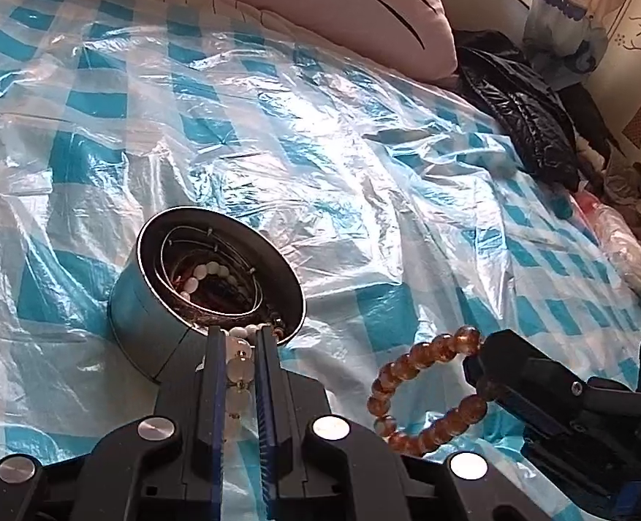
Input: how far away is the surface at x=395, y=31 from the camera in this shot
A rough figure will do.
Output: About 872 mm
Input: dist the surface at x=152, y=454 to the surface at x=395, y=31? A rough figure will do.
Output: About 974 mm
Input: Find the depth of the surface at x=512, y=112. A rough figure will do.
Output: About 973 mm
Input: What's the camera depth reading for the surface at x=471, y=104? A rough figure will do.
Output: About 988 mm
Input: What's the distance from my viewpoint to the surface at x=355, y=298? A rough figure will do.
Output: About 323 mm
